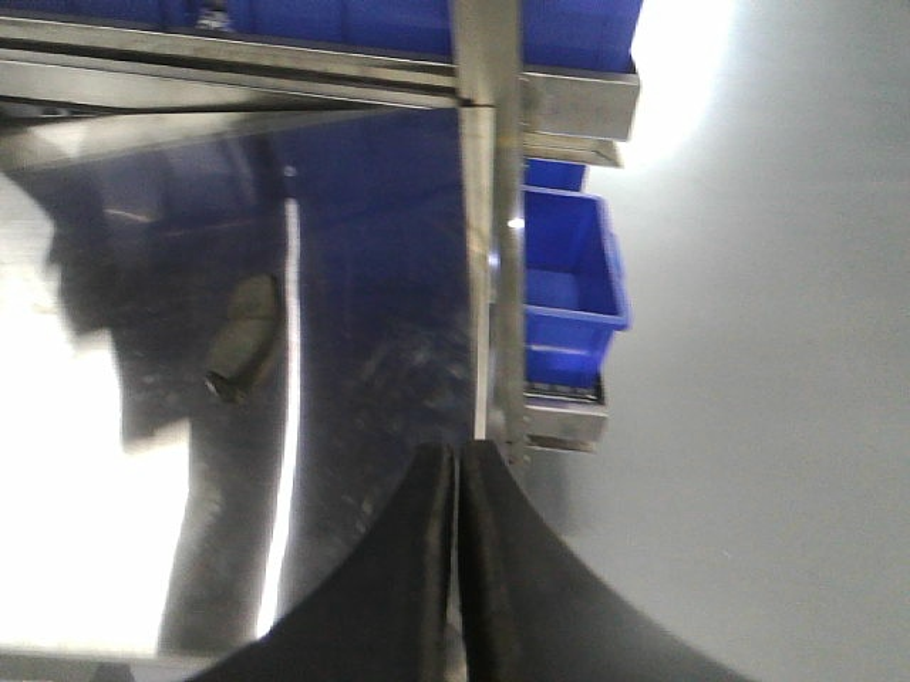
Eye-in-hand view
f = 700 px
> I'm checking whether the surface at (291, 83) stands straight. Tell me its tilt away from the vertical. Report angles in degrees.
76 degrees
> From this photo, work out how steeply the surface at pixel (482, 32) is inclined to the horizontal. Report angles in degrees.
88 degrees
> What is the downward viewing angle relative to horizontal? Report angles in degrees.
44 degrees
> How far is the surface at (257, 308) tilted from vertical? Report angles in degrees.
88 degrees
